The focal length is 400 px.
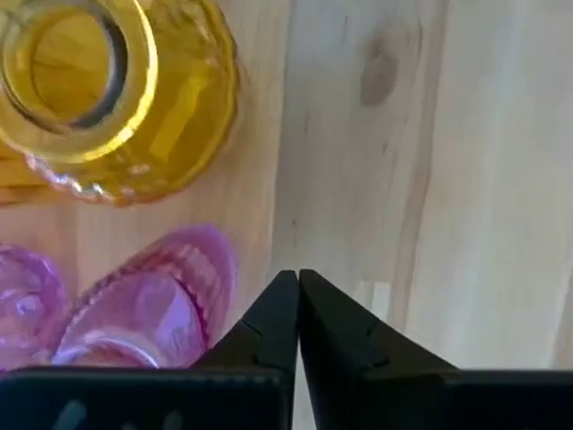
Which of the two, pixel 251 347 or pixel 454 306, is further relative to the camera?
pixel 454 306

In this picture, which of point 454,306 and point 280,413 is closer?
point 280,413

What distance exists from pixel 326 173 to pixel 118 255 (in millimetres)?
111

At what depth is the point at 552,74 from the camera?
0.670ft

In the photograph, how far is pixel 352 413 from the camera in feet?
0.21

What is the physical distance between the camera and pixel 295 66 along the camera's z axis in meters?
0.20

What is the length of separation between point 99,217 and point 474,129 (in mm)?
188

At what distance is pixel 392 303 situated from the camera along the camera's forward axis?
22.4 centimetres

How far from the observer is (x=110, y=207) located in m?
0.17

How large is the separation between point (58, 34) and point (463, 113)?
0.19m

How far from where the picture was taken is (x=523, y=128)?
209mm

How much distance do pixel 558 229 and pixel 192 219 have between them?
0.629ft

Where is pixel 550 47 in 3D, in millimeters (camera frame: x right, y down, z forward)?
(130, -83, 202)

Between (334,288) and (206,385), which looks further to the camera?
(334,288)

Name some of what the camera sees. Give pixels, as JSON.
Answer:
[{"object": "pink vase", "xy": [158, 308]}]

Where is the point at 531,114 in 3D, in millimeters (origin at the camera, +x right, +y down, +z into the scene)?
(124, -51, 208)

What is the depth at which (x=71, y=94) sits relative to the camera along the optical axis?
7.1 cm

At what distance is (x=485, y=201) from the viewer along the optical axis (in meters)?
0.21
